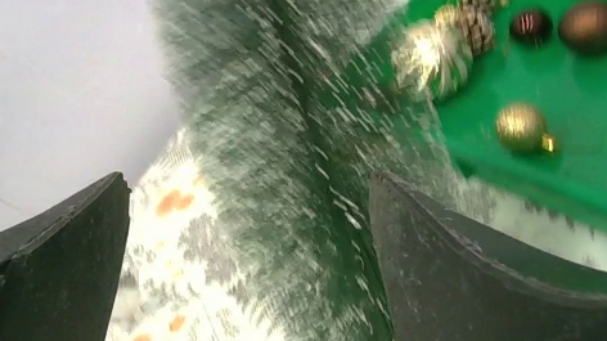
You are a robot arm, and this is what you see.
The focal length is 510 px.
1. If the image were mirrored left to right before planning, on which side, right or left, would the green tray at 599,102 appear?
left
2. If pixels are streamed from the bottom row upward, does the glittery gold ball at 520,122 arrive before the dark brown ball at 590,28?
yes
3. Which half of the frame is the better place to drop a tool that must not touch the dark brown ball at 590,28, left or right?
left
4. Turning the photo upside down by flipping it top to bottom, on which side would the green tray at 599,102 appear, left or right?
right
